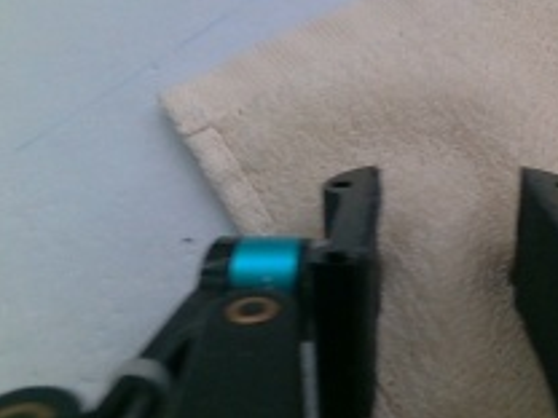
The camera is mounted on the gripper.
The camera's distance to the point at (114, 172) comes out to 0.127 meters.
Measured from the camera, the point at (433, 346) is 0.086 meters away.
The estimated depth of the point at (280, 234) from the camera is 0.098 meters.
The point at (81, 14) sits 0.147 meters from the camera.
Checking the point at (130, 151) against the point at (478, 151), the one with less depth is the point at (478, 151).
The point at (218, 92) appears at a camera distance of 0.133 meters.
